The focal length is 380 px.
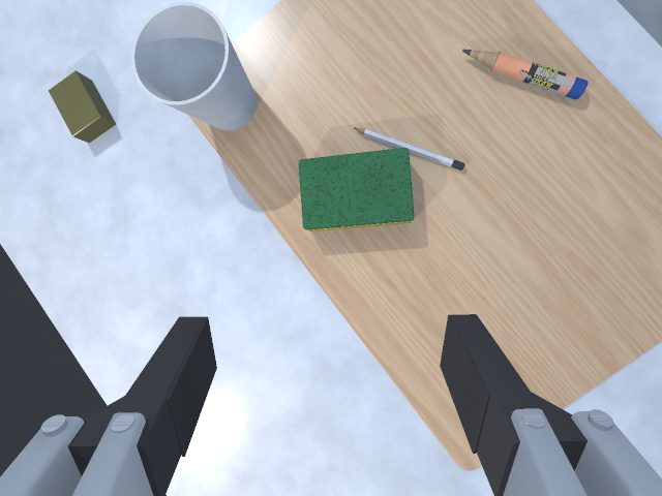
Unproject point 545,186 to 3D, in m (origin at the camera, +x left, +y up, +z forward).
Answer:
(-0.216, 0.062, 0.379)

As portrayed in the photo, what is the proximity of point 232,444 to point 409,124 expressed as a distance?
0.40m

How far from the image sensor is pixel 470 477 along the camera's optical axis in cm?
38.6

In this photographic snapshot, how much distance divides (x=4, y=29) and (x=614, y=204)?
0.74m

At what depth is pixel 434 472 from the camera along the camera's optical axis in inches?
15.37

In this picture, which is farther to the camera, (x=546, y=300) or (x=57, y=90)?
(x=57, y=90)

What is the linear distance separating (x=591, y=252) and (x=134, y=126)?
517 millimetres

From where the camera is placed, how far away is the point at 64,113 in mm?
431

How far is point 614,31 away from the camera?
375 millimetres

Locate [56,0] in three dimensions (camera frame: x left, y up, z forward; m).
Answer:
(0.340, 0.306, 0.466)

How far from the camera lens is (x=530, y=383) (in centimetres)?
37.7

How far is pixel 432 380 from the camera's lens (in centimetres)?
39.0

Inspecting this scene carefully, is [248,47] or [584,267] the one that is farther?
[248,47]

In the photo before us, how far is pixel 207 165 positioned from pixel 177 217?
6.9cm

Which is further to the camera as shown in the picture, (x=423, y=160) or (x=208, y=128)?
(x=208, y=128)

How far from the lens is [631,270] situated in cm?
36.6

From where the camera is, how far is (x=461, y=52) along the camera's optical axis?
1.289 feet
